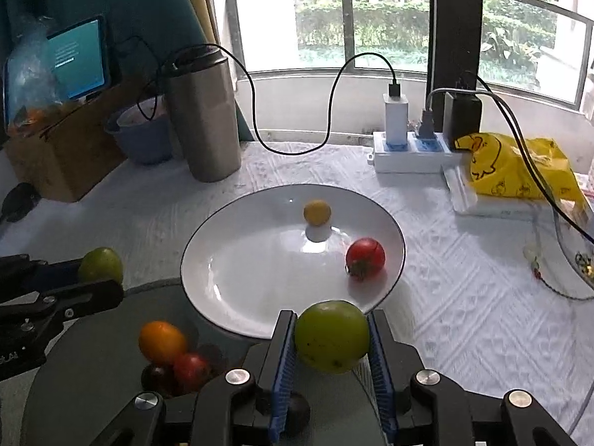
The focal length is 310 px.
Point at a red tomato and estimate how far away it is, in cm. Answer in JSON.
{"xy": [365, 257], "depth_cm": 22.1}
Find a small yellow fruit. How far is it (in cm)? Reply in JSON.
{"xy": [317, 212], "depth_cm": 28.2}
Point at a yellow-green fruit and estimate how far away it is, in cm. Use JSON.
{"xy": [332, 341], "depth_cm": 10.5}
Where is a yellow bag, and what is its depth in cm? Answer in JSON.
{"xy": [520, 166], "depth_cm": 25.4}
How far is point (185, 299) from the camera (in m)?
0.238
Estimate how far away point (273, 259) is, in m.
0.262
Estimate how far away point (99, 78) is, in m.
0.390
